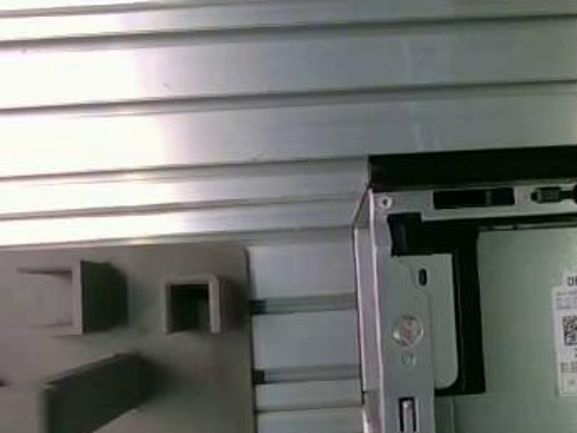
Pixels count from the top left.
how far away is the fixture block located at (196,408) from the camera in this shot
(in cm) About 37.2 centimetres.
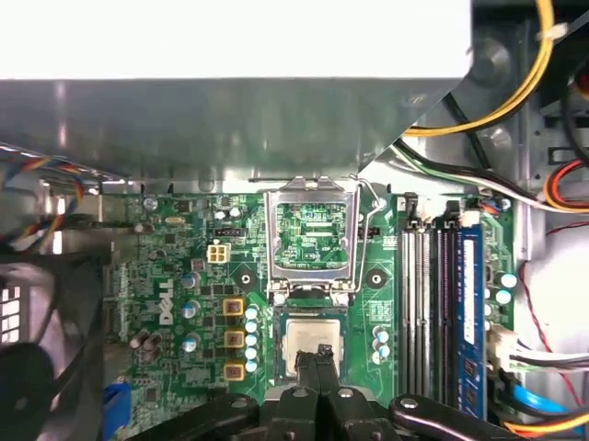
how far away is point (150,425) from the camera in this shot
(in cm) About 20.8 centimetres.
